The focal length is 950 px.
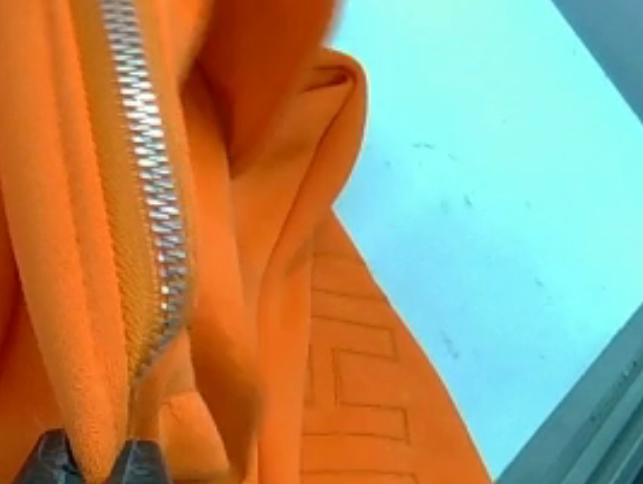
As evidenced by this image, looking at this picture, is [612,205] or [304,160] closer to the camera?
[304,160]

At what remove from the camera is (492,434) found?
1.441ft

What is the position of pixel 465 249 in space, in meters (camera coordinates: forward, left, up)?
(0.495, -0.070, -0.005)

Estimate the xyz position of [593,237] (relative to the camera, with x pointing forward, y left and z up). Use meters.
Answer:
(0.584, -0.153, 0.001)

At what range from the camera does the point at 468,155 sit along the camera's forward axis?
0.538 metres

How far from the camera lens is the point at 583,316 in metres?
0.537

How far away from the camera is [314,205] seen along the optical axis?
1.216 feet

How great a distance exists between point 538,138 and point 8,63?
1.593 feet

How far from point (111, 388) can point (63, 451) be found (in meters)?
0.011

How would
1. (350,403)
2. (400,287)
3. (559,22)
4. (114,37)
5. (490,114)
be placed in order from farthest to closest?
(559,22)
(490,114)
(400,287)
(350,403)
(114,37)

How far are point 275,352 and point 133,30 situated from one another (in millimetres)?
215

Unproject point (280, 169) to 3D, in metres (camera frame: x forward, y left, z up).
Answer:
(0.367, 0.016, 0.027)

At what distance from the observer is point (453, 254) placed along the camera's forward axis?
48.7 cm

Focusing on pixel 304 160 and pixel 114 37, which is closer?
pixel 114 37

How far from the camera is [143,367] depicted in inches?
5.22

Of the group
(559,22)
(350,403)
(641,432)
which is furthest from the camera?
(559,22)

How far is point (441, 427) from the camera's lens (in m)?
0.398

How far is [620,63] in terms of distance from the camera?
2.475 ft

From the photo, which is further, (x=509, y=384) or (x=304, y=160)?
(x=509, y=384)

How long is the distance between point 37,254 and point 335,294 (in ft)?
0.902

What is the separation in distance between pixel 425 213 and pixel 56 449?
1.219ft

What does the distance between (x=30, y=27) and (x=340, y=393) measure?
25.0 centimetres

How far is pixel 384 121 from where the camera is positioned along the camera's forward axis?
0.501 m
